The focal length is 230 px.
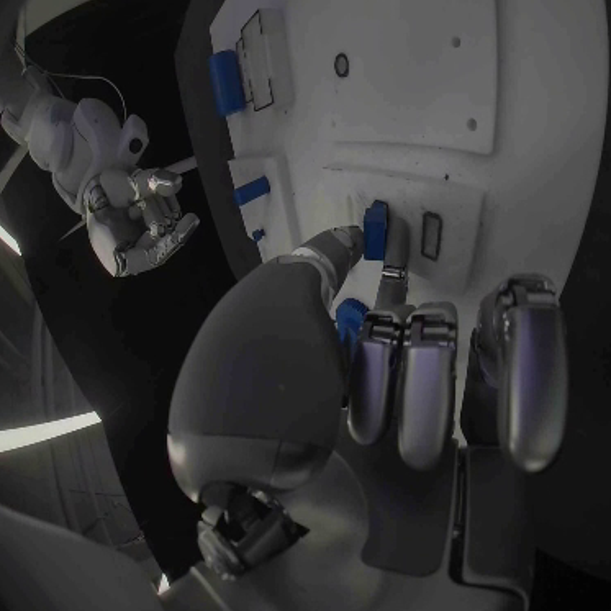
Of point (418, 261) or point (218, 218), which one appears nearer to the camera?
point (418, 261)

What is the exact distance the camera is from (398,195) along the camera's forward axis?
11.1 cm

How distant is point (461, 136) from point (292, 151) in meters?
0.142

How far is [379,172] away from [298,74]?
88mm

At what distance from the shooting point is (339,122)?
0.375 feet

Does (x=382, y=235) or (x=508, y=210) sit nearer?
(x=508, y=210)

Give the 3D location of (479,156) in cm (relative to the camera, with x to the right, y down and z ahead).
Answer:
(7.3, -5.1, 6.8)

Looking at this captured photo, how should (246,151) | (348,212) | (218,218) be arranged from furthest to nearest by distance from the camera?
(218,218)
(246,151)
(348,212)

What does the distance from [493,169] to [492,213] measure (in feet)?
0.055

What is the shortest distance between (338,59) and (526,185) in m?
0.109

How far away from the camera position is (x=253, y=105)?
193mm

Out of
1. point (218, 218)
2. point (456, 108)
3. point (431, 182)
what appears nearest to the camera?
point (456, 108)

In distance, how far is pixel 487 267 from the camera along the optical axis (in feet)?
0.283

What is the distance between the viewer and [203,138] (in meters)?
0.378

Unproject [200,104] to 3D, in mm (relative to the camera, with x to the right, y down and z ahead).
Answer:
(-207, -289, 328)

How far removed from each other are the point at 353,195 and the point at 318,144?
0.142 feet

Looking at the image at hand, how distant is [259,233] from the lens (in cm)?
26.1

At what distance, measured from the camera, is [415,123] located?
79 mm

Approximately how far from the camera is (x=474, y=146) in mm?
63

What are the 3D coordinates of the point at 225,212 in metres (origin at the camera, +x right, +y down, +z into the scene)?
(-0.167, -0.148, 0.430)

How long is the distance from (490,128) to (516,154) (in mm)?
16

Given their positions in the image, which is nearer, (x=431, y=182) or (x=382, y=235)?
(x=431, y=182)

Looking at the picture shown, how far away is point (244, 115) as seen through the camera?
212 millimetres
